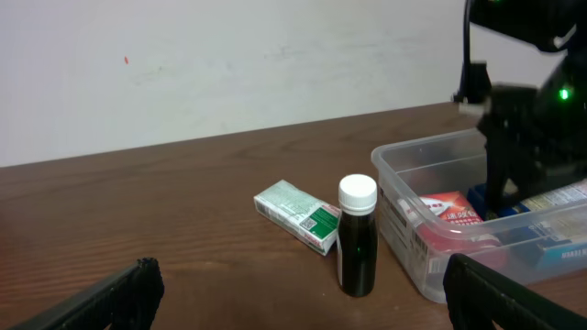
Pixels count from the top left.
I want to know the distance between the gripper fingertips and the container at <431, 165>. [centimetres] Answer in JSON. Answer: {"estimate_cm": 28.2}
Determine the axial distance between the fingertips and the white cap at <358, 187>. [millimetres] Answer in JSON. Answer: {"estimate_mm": 128}
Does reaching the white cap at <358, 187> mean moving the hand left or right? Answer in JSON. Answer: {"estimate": "right"}
